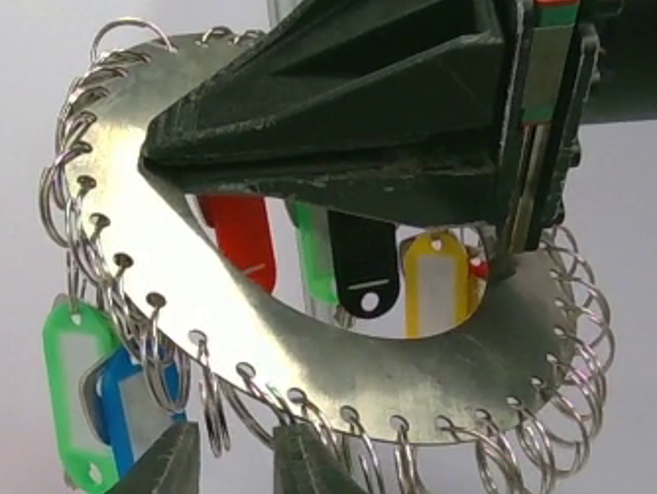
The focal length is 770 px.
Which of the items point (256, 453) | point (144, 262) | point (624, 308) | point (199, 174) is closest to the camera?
point (144, 262)

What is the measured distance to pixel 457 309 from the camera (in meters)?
0.202

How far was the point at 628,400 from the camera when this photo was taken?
710mm

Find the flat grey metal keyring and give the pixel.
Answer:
[404, 380]

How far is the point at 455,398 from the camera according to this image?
0.537ft

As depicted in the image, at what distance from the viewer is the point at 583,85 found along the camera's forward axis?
166 mm

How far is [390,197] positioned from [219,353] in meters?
0.060

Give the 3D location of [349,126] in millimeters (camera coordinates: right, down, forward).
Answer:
(4, -25, 171)

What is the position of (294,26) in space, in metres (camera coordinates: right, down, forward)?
(-0.009, -0.052, 0.192)

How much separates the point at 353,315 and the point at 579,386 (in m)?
0.062

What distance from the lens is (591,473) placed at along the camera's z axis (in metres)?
0.746

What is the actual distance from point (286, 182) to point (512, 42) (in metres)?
0.055

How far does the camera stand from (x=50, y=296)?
708 millimetres

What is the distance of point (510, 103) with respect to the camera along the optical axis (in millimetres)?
167

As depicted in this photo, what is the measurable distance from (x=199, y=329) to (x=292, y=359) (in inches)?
0.78

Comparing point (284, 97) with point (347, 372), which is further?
point (284, 97)

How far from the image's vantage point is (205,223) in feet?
0.595

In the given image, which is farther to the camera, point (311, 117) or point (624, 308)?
point (624, 308)
